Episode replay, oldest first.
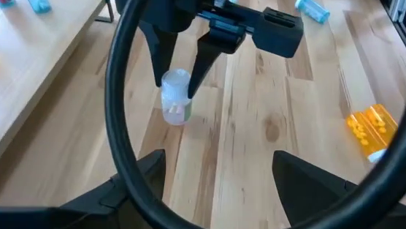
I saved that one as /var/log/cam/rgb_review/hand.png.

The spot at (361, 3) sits 499mm from the camera.
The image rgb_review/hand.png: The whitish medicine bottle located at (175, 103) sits 251mm from the camera.
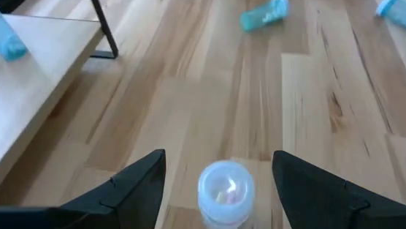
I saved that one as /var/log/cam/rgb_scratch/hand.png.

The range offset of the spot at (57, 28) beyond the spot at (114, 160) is 47mm.
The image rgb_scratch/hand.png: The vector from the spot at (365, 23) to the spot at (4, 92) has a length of 408mm.
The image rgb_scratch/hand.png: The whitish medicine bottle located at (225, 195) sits 132mm from the camera.
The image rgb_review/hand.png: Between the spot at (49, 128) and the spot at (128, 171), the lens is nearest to the spot at (128, 171).
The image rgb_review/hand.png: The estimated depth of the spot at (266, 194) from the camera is 246mm.
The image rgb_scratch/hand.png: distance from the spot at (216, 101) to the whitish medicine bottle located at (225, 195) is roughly 125mm
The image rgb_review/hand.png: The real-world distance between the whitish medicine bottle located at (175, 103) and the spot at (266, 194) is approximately 135mm.
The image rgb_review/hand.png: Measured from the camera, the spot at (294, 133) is 294mm away.
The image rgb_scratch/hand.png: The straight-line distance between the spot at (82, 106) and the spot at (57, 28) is 90mm.
